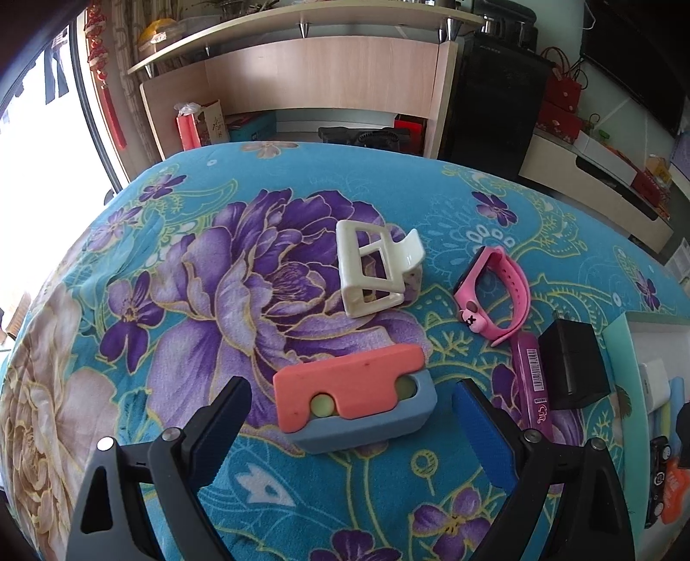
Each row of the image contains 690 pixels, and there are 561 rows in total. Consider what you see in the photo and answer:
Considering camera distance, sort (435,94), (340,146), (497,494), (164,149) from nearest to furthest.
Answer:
(497,494) → (340,146) → (435,94) → (164,149)

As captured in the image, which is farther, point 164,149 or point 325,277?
point 164,149

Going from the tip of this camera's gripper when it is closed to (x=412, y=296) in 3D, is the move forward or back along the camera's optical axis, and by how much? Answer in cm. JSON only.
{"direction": "forward", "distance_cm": 2.8}

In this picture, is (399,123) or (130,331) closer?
(130,331)

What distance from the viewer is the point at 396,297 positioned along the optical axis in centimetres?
14.5

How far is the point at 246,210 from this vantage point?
203 millimetres

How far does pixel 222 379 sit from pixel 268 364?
1.08 inches

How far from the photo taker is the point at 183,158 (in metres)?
0.28

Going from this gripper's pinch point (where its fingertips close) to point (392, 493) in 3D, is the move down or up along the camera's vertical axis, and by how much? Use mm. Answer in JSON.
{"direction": "down", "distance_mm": 51}

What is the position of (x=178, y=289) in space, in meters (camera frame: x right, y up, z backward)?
(-0.118, 0.010, -0.155)

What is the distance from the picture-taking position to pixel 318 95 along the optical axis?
3.209 feet

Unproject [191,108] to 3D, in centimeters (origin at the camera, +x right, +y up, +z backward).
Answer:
(-69.4, 85.6, -76.5)

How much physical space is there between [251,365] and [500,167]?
1233mm

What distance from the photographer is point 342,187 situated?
0.22 m

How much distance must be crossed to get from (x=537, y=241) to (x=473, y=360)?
0.14m

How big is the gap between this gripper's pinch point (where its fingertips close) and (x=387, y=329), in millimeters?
33

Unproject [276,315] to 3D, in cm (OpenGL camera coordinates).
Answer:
(-4.2, -0.6, -14.8)

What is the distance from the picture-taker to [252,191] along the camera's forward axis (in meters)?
0.22

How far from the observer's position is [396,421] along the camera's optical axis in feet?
0.34

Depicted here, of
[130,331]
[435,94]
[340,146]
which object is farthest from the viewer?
[435,94]

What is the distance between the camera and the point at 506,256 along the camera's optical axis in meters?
0.16

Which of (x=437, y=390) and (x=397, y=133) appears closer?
(x=437, y=390)

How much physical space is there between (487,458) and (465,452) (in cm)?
4.2

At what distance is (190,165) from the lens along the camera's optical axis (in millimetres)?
261

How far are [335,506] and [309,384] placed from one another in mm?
59

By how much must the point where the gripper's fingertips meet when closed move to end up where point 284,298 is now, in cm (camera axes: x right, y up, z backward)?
(-3.9, 3.8, -2.6)

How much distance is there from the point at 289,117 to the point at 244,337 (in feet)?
5.31
